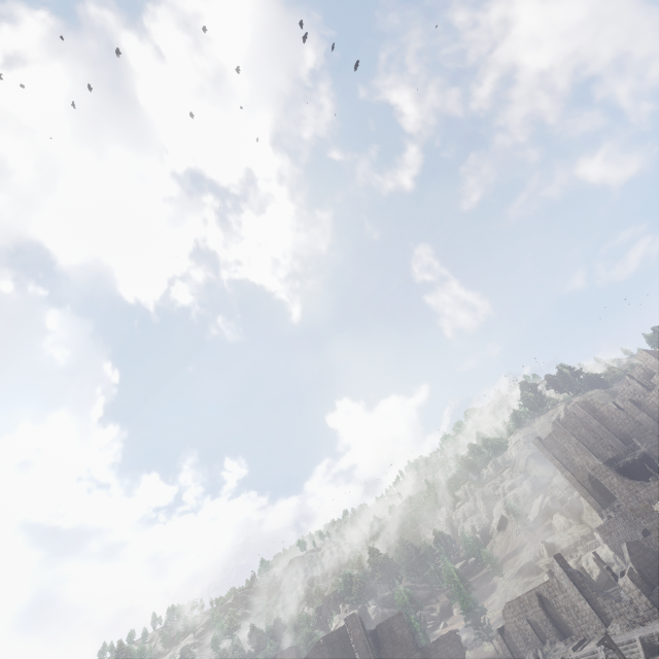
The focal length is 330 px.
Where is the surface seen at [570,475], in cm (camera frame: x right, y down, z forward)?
(3692, 2228, 5038)

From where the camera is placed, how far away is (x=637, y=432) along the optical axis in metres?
43.4

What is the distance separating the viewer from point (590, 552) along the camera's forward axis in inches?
2168

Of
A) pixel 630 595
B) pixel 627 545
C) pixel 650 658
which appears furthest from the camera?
pixel 627 545

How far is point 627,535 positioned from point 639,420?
1456 centimetres

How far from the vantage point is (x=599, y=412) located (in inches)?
1854

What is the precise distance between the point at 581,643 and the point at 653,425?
26.7 metres

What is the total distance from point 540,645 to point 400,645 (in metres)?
18.5

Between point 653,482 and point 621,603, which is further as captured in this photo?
point 653,482

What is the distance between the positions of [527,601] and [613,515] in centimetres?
1778

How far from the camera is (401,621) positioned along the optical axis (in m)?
46.6

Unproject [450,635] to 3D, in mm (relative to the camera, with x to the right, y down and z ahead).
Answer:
(16661, 42185, 45375)

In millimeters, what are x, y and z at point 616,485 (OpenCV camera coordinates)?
(32881, 17887, 37781)

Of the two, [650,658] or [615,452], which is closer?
[650,658]

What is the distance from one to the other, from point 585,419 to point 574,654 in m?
28.7

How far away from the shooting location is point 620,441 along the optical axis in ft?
147

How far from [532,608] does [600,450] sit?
23732 millimetres

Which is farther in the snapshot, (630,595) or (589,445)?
(589,445)

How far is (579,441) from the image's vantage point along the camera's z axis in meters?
49.2

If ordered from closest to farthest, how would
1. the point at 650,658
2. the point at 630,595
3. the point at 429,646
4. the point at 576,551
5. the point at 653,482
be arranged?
1. the point at 650,658
2. the point at 630,595
3. the point at 653,482
4. the point at 429,646
5. the point at 576,551

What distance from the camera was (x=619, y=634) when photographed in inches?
1121

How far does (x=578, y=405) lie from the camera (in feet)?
161

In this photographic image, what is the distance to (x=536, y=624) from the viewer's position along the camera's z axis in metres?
36.1
